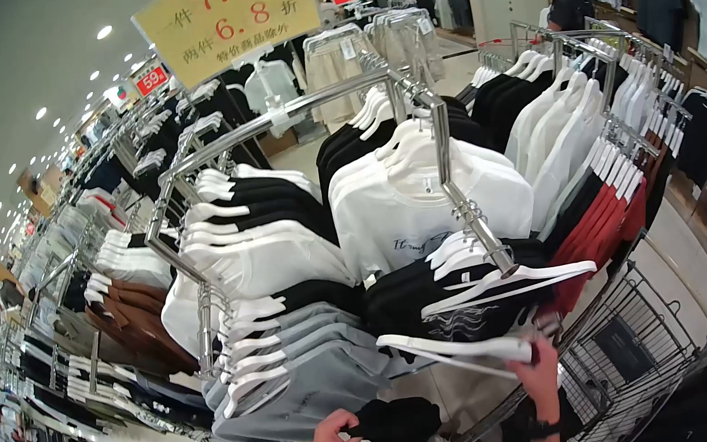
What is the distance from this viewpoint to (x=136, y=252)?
28.84 inches

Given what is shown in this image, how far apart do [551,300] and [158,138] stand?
8.353ft

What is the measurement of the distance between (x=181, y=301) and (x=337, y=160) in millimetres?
545

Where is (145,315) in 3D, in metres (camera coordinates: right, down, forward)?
(-0.681, 0.313, 0.682)

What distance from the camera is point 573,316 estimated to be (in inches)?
45.69

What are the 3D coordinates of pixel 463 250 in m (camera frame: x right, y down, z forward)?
(0.215, 0.057, 0.513)

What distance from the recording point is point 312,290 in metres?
0.74

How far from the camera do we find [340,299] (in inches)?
31.56

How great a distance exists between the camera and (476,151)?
554 mm

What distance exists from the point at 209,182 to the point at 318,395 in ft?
2.23

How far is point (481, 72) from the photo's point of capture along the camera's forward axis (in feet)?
3.31

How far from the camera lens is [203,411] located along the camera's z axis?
57.5 centimetres

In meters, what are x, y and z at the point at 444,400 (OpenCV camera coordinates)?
(0.488, 0.974, 1.222)

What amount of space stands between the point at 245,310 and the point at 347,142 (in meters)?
0.50

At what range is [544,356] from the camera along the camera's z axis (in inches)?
13.47

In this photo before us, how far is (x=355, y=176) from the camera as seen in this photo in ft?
2.05

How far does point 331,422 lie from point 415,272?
0.36m

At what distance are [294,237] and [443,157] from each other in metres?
0.37
